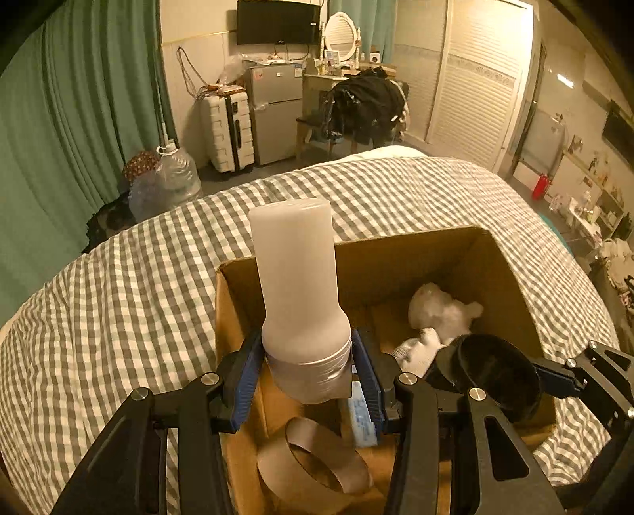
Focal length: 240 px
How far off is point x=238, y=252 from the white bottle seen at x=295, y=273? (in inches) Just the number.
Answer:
7.8
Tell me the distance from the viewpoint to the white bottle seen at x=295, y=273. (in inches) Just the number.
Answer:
3.5
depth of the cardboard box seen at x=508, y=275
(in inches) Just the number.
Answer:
6.0
